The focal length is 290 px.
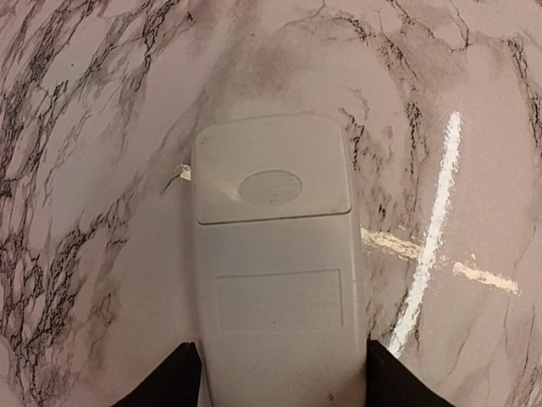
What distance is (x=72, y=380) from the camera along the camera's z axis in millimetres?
102

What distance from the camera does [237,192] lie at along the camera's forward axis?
8.8cm

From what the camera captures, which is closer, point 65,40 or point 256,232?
point 256,232

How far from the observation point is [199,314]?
0.084 meters

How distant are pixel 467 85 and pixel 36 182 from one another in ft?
0.730

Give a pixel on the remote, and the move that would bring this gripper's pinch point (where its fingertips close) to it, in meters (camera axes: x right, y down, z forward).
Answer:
(279, 289), offset (0.000, -0.029, -0.010)

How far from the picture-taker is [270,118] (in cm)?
9.0

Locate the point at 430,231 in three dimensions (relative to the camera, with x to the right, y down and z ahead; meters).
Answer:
(0.059, 0.008, 0.099)

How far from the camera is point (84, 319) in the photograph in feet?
0.345

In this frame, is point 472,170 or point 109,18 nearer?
point 472,170

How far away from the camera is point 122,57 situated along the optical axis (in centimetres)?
12.0

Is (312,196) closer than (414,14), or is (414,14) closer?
(312,196)

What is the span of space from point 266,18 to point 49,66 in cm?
14.0

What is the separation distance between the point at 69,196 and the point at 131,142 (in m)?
0.042

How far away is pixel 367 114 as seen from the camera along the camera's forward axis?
0.349ft

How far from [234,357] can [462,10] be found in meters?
0.199

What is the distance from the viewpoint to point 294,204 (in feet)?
0.282

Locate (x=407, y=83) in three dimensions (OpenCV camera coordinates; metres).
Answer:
(0.057, -0.054, 0.107)
